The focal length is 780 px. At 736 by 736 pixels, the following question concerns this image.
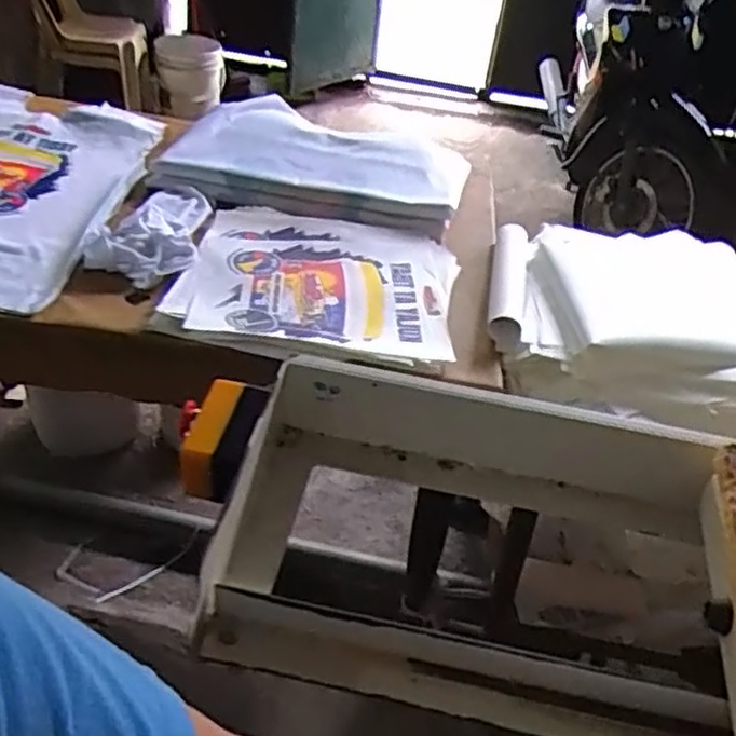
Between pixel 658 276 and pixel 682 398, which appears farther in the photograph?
pixel 658 276

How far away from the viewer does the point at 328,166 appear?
1.487m

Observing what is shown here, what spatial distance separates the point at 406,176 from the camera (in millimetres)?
1552

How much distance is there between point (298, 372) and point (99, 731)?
0.594m

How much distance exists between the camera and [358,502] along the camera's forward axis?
1.912 m

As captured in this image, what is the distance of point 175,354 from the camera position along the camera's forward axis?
3.661ft

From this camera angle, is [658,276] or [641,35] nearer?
[658,276]

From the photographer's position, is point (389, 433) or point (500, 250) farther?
point (500, 250)

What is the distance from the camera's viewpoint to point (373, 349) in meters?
1.104

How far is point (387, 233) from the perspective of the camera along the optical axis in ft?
4.463

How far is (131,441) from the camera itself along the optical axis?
2009 millimetres

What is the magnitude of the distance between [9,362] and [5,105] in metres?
0.757

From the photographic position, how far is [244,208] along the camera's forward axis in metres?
1.369

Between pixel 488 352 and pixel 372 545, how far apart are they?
31.50 inches

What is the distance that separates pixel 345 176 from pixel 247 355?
18.76 inches

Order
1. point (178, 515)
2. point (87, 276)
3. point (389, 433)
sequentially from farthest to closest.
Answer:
point (178, 515), point (87, 276), point (389, 433)

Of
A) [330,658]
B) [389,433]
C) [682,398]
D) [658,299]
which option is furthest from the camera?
[658,299]

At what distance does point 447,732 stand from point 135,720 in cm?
116.9

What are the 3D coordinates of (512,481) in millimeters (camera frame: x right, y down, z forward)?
(161, 127, 869)

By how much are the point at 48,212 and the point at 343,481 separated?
3.024 feet

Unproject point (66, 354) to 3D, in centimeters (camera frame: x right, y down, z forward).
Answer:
(-44.1, -2.0, 113.9)

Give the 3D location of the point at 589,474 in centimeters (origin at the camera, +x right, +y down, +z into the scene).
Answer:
(24.4, 11.7, 85.2)

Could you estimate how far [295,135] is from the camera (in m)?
1.559
